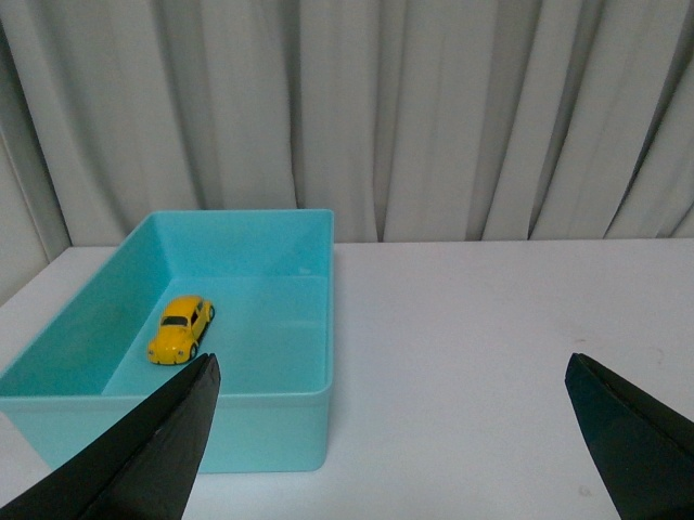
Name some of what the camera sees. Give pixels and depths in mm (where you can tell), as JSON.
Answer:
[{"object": "yellow beetle toy", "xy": [180, 328], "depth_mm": 443}, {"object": "turquoise bin", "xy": [293, 417]}]

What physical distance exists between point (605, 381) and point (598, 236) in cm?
69.2

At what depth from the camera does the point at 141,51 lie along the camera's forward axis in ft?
1.692

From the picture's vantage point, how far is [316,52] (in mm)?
527

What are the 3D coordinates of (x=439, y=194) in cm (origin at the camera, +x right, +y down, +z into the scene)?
(13.7, -10.5, 63.5)

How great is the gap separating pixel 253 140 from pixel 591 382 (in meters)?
0.551

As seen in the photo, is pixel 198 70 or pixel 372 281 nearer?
pixel 198 70

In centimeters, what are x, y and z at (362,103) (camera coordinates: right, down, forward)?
(2.1, -21.1, 56.0)

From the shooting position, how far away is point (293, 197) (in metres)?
0.620

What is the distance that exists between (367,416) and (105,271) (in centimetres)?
30.4

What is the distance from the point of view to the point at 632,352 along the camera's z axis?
1.585 ft

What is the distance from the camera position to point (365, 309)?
561 mm

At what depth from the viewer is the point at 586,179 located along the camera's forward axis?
24.66 inches

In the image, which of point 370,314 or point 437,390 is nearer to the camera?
point 437,390

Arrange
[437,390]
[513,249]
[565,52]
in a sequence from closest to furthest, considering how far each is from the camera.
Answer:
1. [437,390]
2. [565,52]
3. [513,249]

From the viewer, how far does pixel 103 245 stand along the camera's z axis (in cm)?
65.6

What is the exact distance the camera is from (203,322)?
1.591ft

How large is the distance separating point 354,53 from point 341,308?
1.041 feet
